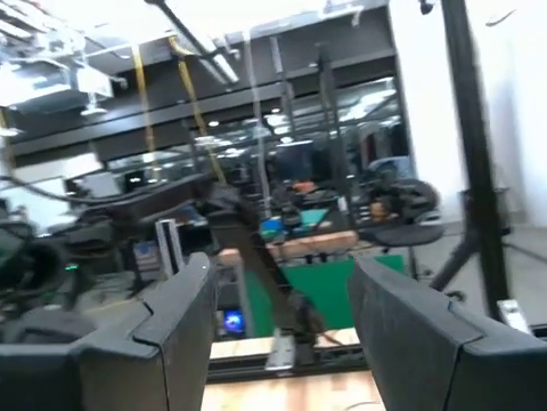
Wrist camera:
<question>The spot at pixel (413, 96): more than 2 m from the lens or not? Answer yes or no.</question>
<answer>Yes.</answer>
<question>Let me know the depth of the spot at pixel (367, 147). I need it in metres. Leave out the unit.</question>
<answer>4.86</answer>
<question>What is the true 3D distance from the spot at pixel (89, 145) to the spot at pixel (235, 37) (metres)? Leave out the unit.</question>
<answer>2.54</answer>
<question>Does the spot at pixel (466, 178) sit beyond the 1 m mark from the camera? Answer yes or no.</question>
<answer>No.</answer>
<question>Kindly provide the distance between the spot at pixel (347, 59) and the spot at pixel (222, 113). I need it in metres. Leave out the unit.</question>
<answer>1.76</answer>
